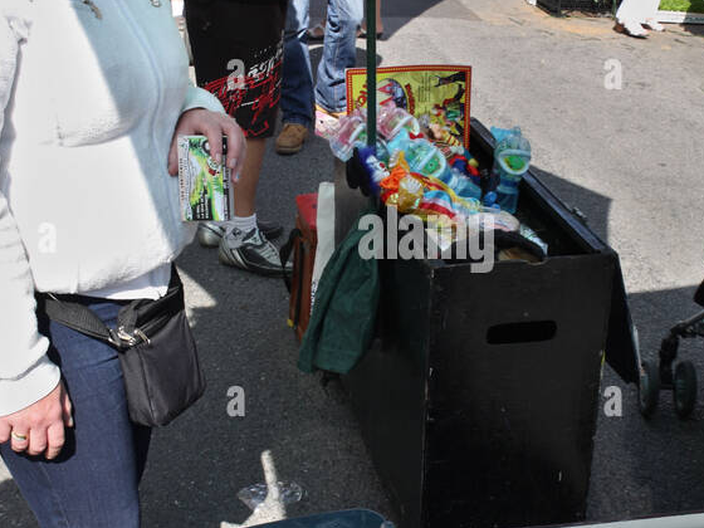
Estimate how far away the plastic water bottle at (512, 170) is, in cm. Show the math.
Endpoints: (514, 127), (509, 213)
Physical span ≈ 27.0 cm
Apparent span = √((514 − 509)² + (213 − 127)²) = 86 px
Focal length ≈ 1070 px
Depth = focal length × physical span / apparent span = 1070 × 27.0 / 86 = 335.9 cm
